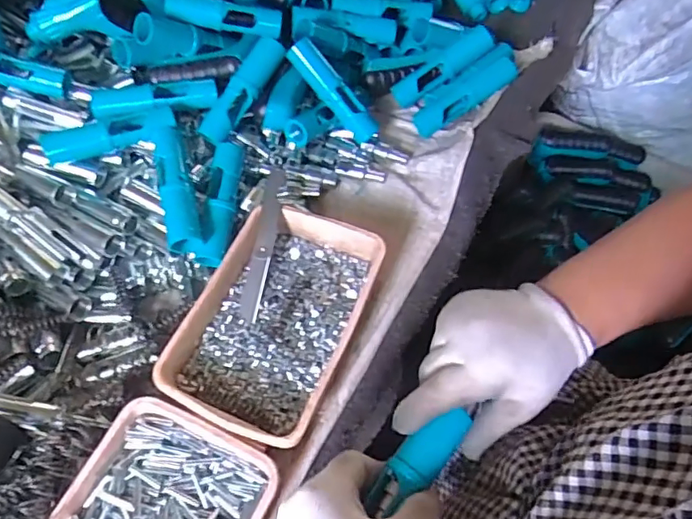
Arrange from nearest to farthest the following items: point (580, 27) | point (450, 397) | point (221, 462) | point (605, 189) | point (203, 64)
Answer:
point (450, 397), point (221, 462), point (203, 64), point (580, 27), point (605, 189)

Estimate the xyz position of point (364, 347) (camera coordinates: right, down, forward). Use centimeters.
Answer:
(1.6, 7.8, 48.4)

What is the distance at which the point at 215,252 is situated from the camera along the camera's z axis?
19.78 inches

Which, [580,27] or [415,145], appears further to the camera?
[580,27]

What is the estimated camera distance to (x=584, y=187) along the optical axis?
86.8 cm

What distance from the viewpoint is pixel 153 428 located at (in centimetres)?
43.5

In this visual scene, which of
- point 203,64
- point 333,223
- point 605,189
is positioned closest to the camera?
point 333,223

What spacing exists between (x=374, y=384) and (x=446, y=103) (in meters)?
0.316

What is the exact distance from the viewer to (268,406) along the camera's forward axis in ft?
1.483

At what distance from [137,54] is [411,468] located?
481 millimetres

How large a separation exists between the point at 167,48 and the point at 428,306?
1.241 ft

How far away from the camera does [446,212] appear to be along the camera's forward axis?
21.61 inches

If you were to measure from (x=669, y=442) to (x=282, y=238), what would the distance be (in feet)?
1.221

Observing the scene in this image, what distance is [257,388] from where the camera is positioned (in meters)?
0.464

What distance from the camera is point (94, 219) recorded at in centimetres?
51.2

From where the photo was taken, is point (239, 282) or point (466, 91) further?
point (466, 91)

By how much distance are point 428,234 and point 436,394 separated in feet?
0.760

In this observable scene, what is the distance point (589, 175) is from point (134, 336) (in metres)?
0.712

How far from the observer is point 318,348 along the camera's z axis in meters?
0.480

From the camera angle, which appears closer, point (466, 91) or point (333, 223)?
point (333, 223)

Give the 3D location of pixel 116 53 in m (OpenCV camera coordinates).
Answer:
(-0.237, -0.213, 0.568)

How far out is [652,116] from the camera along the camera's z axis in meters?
0.845

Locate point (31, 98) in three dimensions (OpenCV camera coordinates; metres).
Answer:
(-0.310, -0.159, 0.540)
